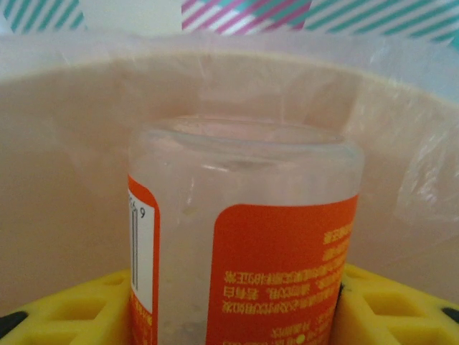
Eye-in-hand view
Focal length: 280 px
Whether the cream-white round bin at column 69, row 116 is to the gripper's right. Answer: no
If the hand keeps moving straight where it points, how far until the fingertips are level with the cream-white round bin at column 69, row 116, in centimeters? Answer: 1.3 cm.
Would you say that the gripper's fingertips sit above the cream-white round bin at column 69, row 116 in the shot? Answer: No.
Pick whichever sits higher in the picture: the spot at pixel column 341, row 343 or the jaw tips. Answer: In the picture, the jaw tips appear higher than the spot at pixel column 341, row 343.
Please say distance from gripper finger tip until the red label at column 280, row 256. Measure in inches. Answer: I estimate 1.7 in.
